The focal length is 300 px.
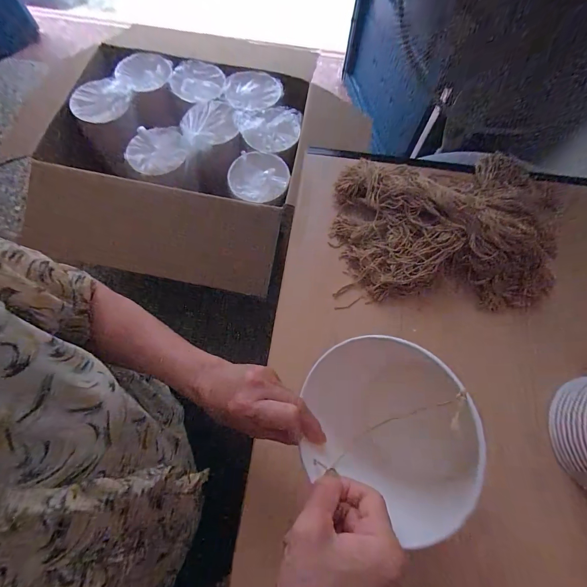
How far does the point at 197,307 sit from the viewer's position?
2.637 feet

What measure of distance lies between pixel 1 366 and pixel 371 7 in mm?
1618

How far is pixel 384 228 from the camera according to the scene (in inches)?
19.61

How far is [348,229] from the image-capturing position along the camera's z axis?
516mm

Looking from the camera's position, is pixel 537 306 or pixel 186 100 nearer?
pixel 537 306

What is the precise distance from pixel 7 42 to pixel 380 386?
2396mm

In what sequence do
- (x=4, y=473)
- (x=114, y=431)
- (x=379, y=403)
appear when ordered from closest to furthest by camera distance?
(x=4, y=473) < (x=114, y=431) < (x=379, y=403)

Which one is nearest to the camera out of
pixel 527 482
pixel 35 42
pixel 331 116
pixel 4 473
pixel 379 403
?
pixel 4 473

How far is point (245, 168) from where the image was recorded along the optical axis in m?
0.80

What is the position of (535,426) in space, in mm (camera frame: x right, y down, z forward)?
(362, 198, 455)

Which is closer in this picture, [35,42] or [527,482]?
[527,482]

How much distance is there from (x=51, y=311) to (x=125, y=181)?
63.6cm

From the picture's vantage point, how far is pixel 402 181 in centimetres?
50.7

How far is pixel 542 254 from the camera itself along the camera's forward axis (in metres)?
0.46

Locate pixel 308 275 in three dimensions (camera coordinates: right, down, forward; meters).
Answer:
(0.025, -0.029, 0.500)

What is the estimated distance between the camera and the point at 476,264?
0.46m

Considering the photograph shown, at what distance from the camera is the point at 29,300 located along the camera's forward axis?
26.1 centimetres

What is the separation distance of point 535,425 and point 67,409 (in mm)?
589

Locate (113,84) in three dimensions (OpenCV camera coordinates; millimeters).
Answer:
(-541, -630, 914)

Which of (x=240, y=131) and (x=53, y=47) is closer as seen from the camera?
(x=240, y=131)

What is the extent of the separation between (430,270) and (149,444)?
0.43m

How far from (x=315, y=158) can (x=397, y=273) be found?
0.929 ft

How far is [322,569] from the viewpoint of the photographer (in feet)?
0.63
